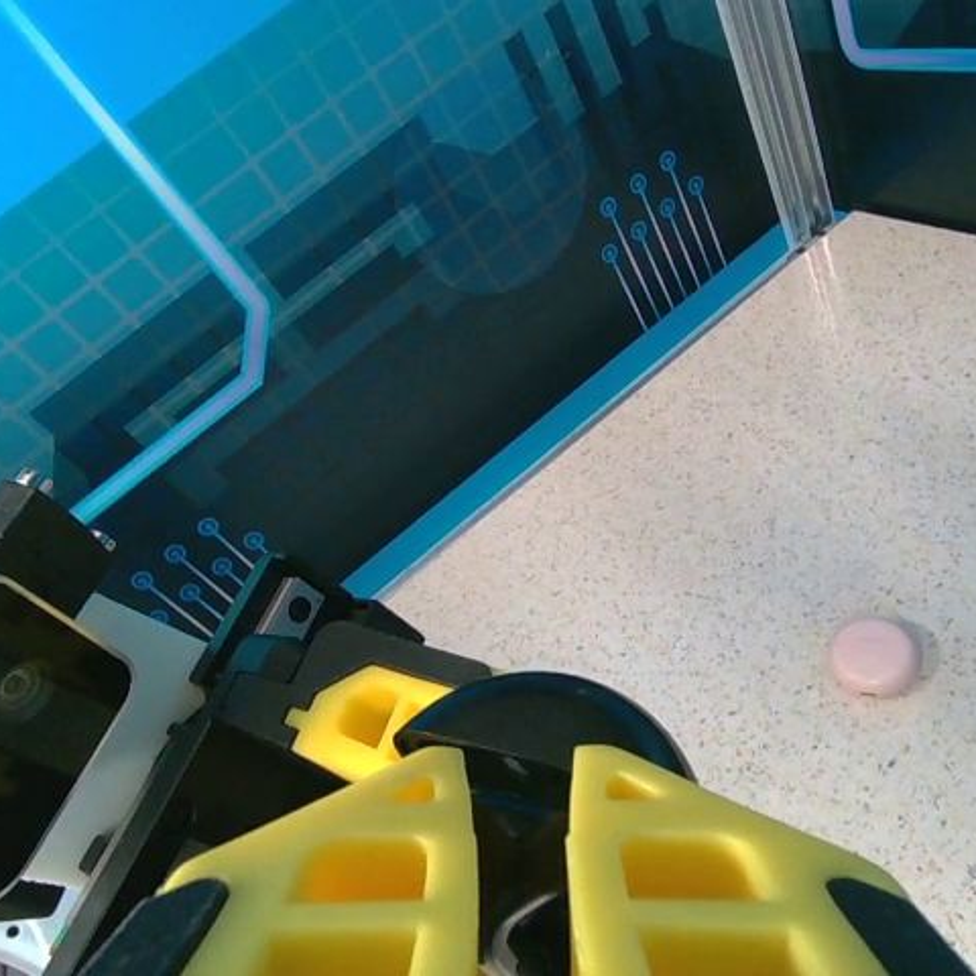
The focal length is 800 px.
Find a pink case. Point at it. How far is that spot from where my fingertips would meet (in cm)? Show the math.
Where the fingertips would meet: pixel (523, 791), depth ≈ 9.3 cm
Pink case: pixel (877, 657), depth ≈ 45.7 cm
Forward = object depth - fingertip depth = 45.7 - 9.3 = 36.4 cm
Right of the fingertips ≈ 21.0 cm
Down from the fingertips ≈ 5.9 cm
Distance = √(forward² + right² + down²) = √(36.4² + 21.0² + 5.9²) = 42.4 cm
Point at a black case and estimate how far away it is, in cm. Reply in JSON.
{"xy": [539, 712], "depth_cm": 11.0}
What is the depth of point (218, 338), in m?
0.633
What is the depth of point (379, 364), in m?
0.706
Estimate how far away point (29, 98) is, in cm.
51.2
